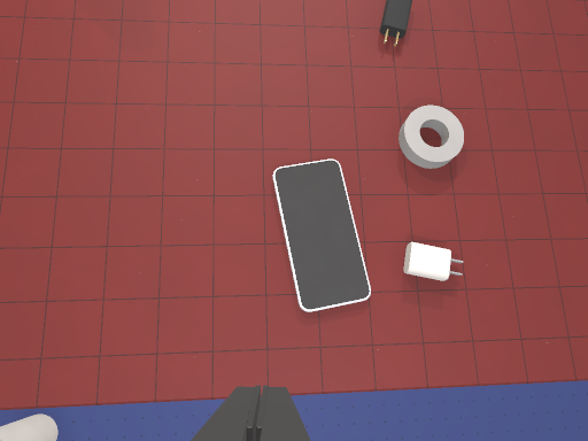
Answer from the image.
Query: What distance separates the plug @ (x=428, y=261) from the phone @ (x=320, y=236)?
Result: 0.109 metres.
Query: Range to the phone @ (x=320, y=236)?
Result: 0.459 metres.
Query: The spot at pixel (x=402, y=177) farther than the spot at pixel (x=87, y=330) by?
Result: 0.069 metres.
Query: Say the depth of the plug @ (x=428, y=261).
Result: 0.453 metres.
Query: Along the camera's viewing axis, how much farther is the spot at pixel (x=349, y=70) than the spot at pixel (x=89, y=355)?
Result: 0.101 metres.
